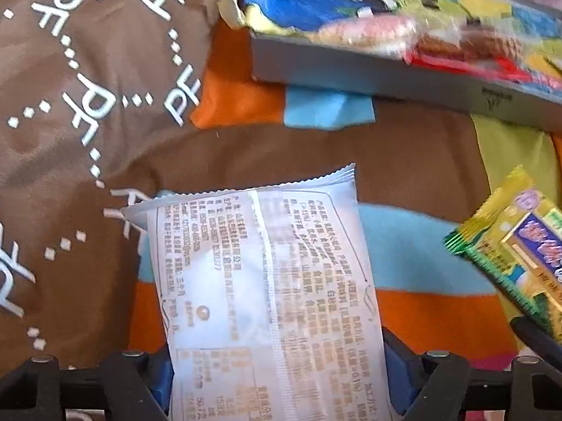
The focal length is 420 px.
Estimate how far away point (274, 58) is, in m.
0.247
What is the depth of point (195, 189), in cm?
20.8
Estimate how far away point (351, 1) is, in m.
0.350
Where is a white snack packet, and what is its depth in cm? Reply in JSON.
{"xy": [267, 297], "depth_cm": 13.0}
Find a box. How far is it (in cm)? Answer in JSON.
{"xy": [285, 60], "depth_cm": 24.7}
